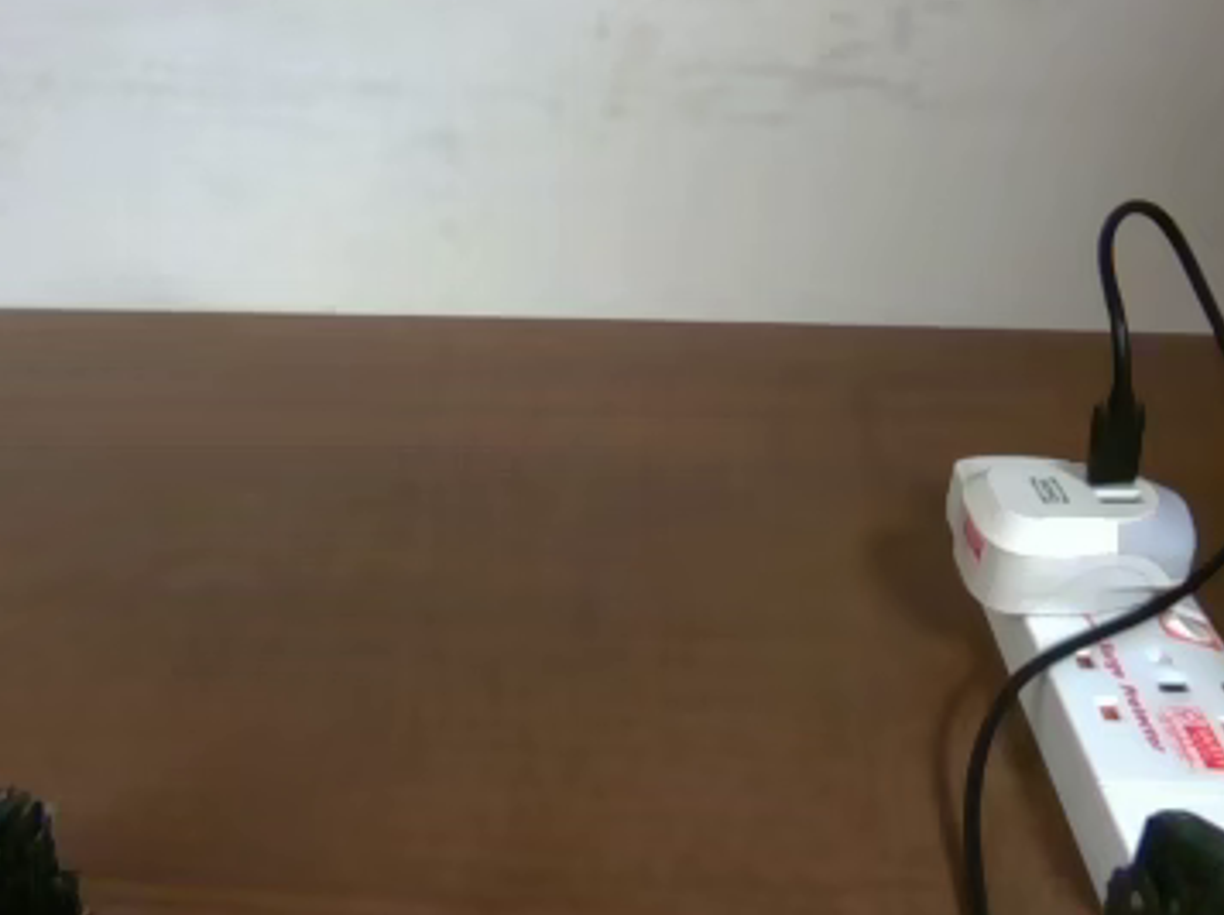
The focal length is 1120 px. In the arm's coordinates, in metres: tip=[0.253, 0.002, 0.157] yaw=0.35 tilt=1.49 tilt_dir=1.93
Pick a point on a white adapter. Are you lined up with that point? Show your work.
White adapter: pixel (1164, 738)
Where the gripper would land if lowered straight down: below the image
Offset right in the image ≈ 0.155 m
Offset up in the image ≈ 0.166 m
Image right, in the arm's axes = (cos(yaw), sin(yaw)) = (cos(0.35), sin(0.35)) = (0.939, 0.343)
Image up, in the arm's axes = (-sin(yaw), cos(yaw)) = (-0.343, 0.939)
Move = offset right × image right + offset up × image up = 0.155 × (0.939, 0.343) + 0.166 × (-0.343, 0.939) = (0.089, 0.209) m
New position = tip + move = (0.253, 0.002) + (0.089, 0.209) = (0.342, 0.211) m
Length of the move = √(0.089² + 0.209²) = 0.227 m
Lined up (within 0.02 m)? 0.227 ≥ 0.02, so no
